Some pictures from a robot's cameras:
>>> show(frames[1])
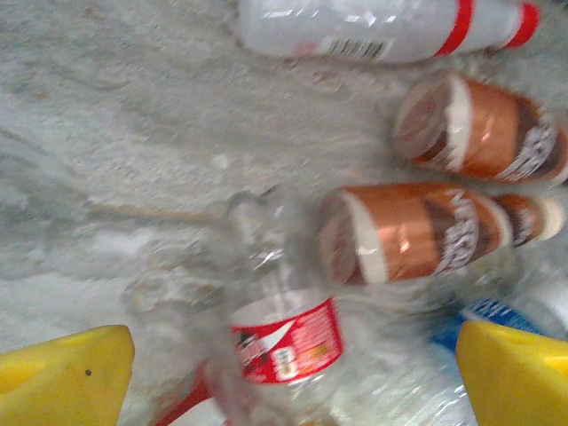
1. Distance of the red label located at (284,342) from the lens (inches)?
Its depth is about 6.8 inches.
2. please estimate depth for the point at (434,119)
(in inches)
Its depth is about 7.6 inches.
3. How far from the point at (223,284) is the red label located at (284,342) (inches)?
That's roughly 2.8 inches.
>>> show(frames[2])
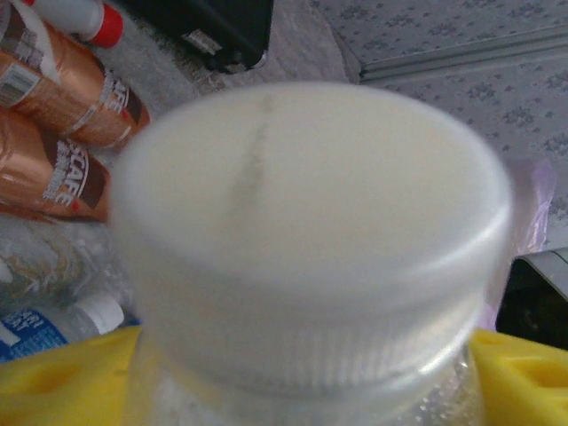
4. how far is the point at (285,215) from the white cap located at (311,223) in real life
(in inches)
0.2 inches
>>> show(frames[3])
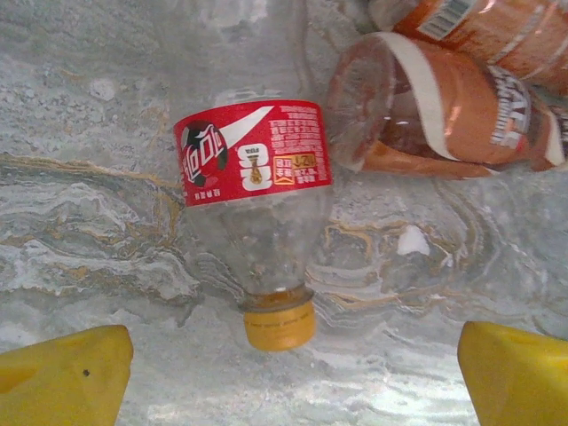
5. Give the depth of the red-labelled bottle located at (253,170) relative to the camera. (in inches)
4.6 inches or so.
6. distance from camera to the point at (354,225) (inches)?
Roughly 7.6 inches.
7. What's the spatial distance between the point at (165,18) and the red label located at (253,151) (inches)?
~3.9 inches
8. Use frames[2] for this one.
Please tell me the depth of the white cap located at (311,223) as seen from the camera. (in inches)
It's about 2.6 inches away.
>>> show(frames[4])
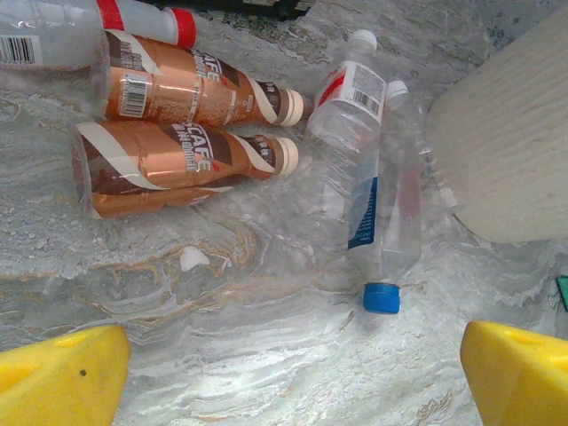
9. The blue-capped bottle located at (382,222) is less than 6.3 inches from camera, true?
no
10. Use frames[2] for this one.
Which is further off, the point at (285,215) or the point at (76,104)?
The point at (76,104) sits farther back.
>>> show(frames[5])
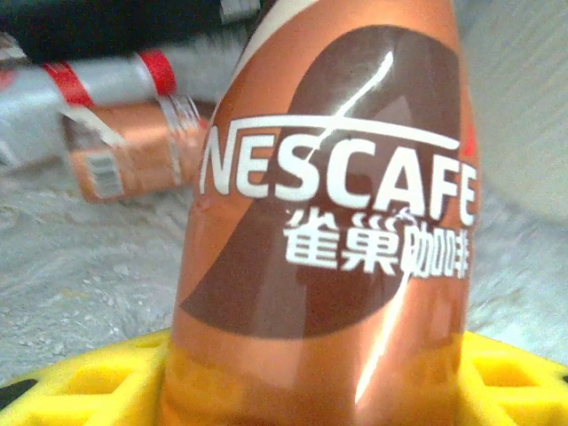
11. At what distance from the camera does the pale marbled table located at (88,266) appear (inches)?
The depth is 8.9 inches.
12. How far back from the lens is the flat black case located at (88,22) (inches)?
Roughly 9.0 inches from the viewpoint.
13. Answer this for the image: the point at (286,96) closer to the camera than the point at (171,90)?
yes
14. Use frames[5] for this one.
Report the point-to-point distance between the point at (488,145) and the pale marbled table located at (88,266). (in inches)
Roughly 12.8 inches.
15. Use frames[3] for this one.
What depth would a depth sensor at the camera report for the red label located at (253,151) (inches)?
It's about 4.6 inches away.
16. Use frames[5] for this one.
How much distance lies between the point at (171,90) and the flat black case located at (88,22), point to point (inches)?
Around 2.6 inches, point to point.
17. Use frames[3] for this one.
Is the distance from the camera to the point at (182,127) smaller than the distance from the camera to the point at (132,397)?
yes
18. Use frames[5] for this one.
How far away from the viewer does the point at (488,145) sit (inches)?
Estimated at 11.7 inches.
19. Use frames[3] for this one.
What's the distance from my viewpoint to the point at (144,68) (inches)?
I'd estimate 6.4 inches.
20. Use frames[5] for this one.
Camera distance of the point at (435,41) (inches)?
Close to 2.5 inches.
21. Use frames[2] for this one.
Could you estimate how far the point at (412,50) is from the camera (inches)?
Its depth is about 28.3 inches.
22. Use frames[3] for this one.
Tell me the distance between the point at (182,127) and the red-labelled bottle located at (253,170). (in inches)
Close to 1.3 inches.
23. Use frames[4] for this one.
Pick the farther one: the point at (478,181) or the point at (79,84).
The point at (478,181) sits farther back.
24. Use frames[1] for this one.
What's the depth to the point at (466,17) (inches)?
That's 8.6 inches.
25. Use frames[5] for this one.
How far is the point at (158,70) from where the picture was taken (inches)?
Estimated at 9.7 inches.
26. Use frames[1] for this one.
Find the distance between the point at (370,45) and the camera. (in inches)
Roughly 8.5 inches from the viewpoint.
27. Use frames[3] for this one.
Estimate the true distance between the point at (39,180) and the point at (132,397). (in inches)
It's about 4.3 inches.
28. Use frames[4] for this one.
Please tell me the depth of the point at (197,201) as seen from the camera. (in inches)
It's 9.4 inches away.
